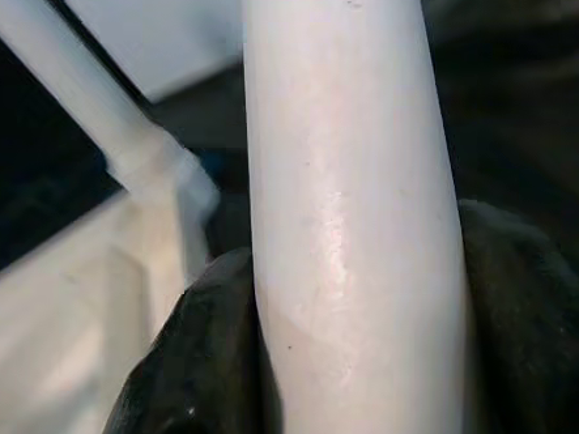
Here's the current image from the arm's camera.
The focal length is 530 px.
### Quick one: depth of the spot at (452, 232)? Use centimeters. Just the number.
7.7

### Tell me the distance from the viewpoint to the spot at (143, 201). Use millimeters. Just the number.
360

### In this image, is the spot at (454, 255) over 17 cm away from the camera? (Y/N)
N

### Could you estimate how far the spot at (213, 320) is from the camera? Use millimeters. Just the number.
70

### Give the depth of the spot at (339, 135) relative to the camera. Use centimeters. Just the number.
7.6

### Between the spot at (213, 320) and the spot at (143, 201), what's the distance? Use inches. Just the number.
12.0

